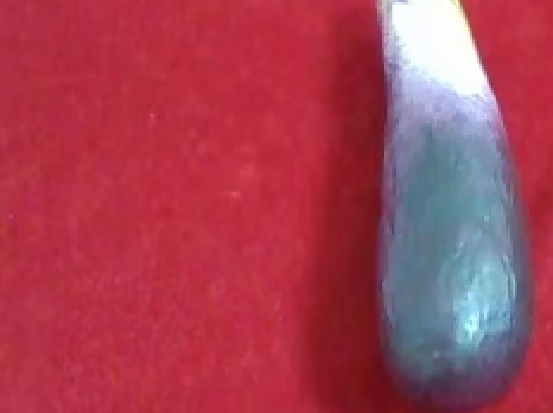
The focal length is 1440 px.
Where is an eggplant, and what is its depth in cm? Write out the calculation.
Location: (447, 200)
Edges: (383, 185), (516, 185)
Apparent span = 516 - 383 = 133 px
True span ~ 3.7 cm
Depth = focal length * true span / apparent span = 1440 * 3.7 / 133 = 40.1 cm
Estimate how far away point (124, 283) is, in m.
0.42
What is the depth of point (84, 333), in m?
0.41
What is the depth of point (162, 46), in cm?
47.5
